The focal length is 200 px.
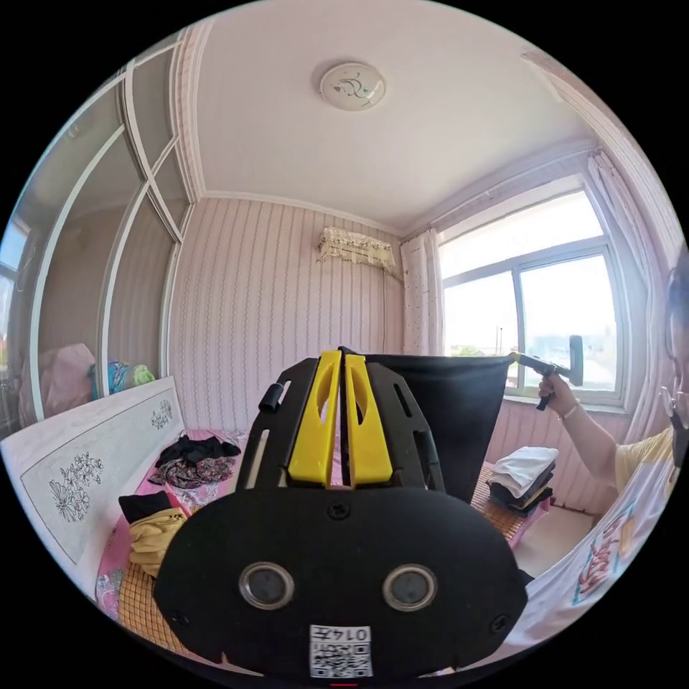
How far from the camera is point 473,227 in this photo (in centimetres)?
230.7

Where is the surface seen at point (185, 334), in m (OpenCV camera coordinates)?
(-1.861, -0.212, 1.888)

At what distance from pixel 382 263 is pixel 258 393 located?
2.481 metres

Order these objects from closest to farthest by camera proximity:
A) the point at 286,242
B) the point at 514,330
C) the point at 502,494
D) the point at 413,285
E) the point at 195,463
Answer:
1. the point at 502,494
2. the point at 195,463
3. the point at 514,330
4. the point at 286,242
5. the point at 413,285

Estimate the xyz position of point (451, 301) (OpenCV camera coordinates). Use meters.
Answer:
(1.610, -0.786, 2.791)

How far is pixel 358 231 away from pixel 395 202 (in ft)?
2.406

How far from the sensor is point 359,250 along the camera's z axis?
2619mm

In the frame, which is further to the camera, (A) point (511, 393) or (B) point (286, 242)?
(B) point (286, 242)

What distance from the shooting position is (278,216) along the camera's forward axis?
2295 millimetres

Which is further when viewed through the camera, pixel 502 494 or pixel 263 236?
pixel 263 236

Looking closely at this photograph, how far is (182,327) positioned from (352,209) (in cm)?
281.2

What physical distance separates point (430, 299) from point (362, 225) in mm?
1596

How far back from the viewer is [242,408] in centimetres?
220.5

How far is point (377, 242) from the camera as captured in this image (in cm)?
272.3

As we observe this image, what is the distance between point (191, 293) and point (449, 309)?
351.0cm

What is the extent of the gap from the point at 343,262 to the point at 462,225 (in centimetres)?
191.1

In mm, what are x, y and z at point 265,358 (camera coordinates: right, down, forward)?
(-972, 71, 2319)

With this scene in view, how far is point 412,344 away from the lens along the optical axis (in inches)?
118.45

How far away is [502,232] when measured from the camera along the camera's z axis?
1921 mm

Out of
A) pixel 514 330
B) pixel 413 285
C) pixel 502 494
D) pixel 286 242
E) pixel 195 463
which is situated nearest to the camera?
pixel 502 494

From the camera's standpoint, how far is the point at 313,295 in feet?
8.352

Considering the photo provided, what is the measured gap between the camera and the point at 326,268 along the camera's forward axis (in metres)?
2.611

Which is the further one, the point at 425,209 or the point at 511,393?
the point at 425,209
